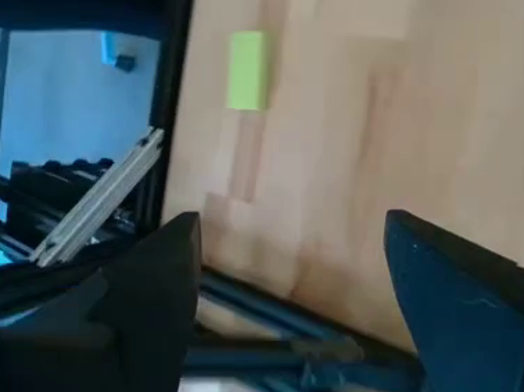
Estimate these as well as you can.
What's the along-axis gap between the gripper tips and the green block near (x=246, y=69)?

27.2 centimetres

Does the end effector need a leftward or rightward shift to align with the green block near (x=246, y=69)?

left

